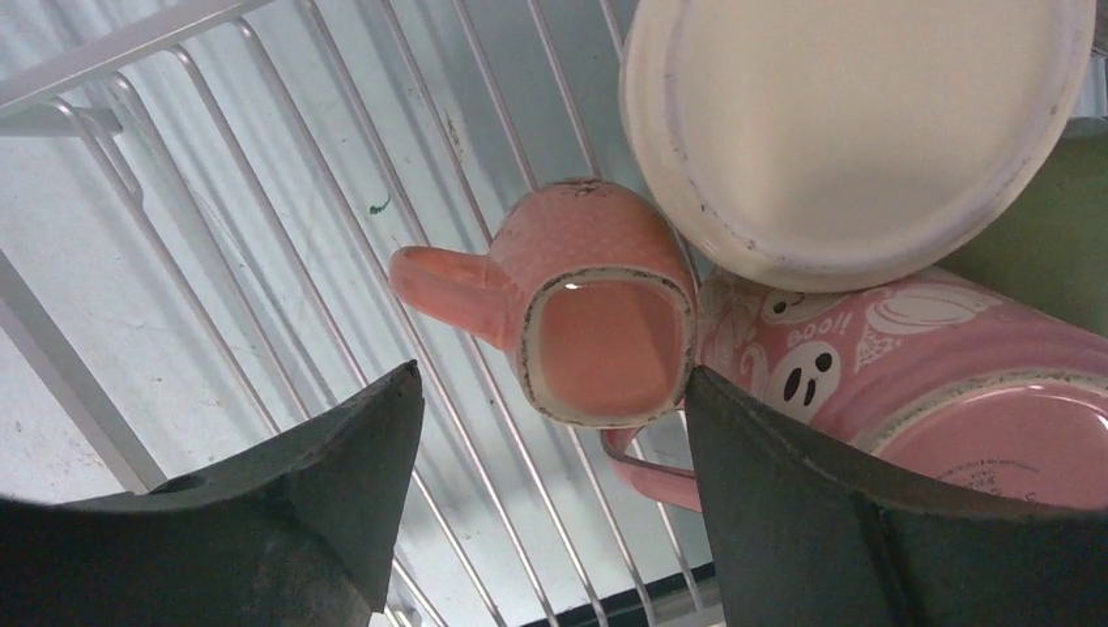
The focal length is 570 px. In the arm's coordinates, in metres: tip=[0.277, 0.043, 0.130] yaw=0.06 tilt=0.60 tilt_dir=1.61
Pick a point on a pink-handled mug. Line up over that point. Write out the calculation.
Pink-handled mug: at (575, 297)
Where the gripper would land: (552, 377)
Gap right in the image ≈ 0.005 m
Gap up in the image ≈ 0.025 m
Image right, in the arm's axes = (cos(yaw), sin(yaw)) = (cos(0.06), sin(0.06)) = (0.998, 0.060)
Image up, in the arm's axes = (-sin(yaw), cos(yaw)) = (-0.060, 0.998)
Move = gap right · image right + gap up · image up = 0.005 · (0.998, 0.060) + 0.025 · (-0.060, 0.998) = (0.003, 0.025) m
New position = tip + move = (0.277, 0.043) + (0.003, 0.025) = (0.280, 0.068) m
Length of the move = √(0.003² + 0.025²) = 0.025 m
Already lined up (within 0.02 m)? 0.025 ≥ 0.02, so no
